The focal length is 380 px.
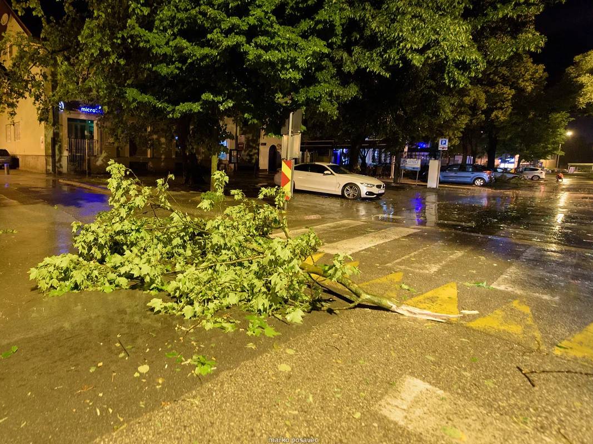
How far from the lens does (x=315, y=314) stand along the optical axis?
4232mm

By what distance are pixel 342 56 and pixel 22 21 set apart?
25.4 meters

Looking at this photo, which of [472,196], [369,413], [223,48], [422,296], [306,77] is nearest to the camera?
[369,413]

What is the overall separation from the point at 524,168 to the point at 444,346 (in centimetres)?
4559

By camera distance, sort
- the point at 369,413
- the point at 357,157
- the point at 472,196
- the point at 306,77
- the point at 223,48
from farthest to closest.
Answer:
the point at 357,157, the point at 472,196, the point at 306,77, the point at 223,48, the point at 369,413

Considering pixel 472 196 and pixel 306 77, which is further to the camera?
pixel 472 196

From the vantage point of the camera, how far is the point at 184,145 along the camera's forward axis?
17.7 metres

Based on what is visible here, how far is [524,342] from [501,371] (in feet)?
2.38

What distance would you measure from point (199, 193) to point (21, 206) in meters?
6.43

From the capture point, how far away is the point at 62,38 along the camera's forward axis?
42.4 ft

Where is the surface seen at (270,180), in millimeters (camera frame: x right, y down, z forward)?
(-1735, -2831, 25611)

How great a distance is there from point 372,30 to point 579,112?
2881 cm

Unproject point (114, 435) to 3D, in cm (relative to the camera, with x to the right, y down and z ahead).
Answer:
(-112, 131, 231)

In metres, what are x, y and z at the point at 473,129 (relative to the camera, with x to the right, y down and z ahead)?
(15.06, -7.91, 32.41)

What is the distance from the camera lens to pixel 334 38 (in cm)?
1232

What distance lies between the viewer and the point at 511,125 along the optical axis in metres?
31.1

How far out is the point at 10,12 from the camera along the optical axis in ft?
92.9

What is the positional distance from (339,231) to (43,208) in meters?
9.02

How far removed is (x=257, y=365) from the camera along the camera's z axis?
3.13 metres

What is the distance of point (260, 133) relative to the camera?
109 feet

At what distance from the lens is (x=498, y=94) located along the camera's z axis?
25.9m

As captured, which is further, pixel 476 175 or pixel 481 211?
pixel 476 175
